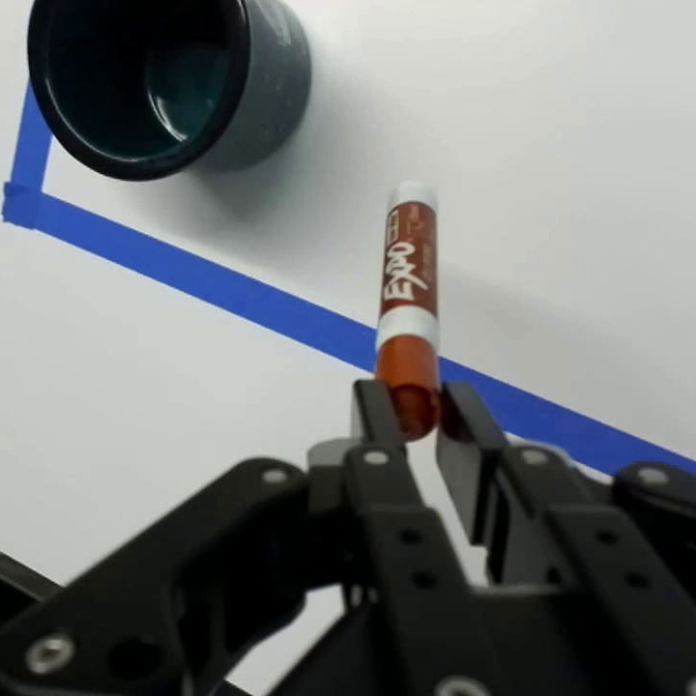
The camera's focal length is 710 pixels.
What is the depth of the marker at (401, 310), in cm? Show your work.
Real size ≈ 1.6 cm
Edges: (380, 310), (437, 310)
Apparent size = 437 − 380 = 57 px
Distance = focal length × real size ÷ apparent size = 710 × 1.6 ÷ 57 = 19.9 cm
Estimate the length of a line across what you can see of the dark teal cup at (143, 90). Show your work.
Real size ≈ 12.8 cm
Edges: (34, 90), (308, 90)
Apparent size = 308 − 34 = 274 px
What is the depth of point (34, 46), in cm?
30.1
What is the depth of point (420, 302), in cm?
20.0
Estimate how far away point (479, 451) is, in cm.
13.4
